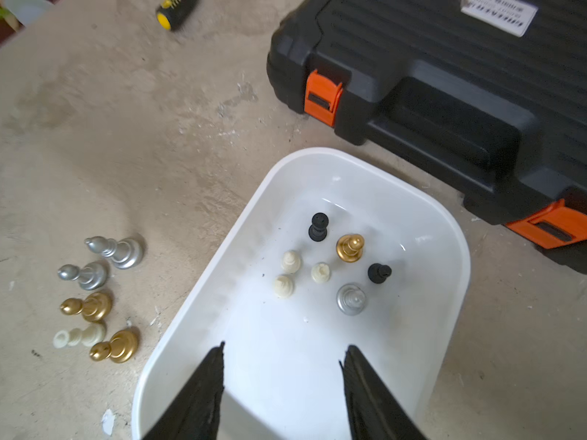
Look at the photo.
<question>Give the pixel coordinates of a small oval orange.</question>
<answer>No small oval orange in view</answer>
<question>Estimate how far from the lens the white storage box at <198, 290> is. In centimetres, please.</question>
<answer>17.4 cm</answer>
